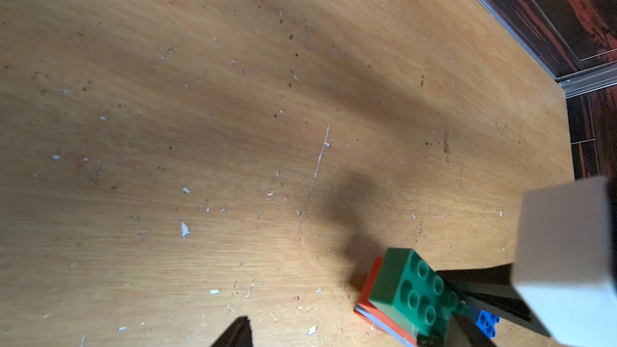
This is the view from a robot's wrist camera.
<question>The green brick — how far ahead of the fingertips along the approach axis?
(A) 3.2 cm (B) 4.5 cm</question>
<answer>B</answer>
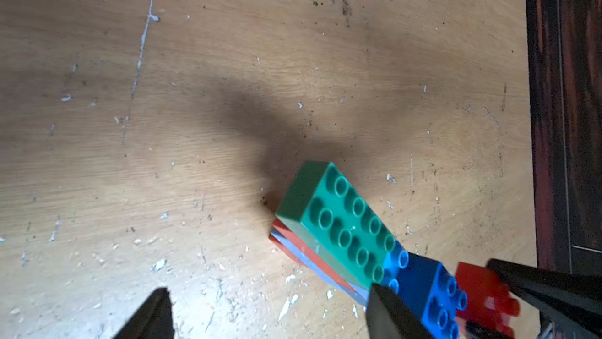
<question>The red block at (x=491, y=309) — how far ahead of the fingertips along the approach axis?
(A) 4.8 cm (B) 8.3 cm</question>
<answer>A</answer>
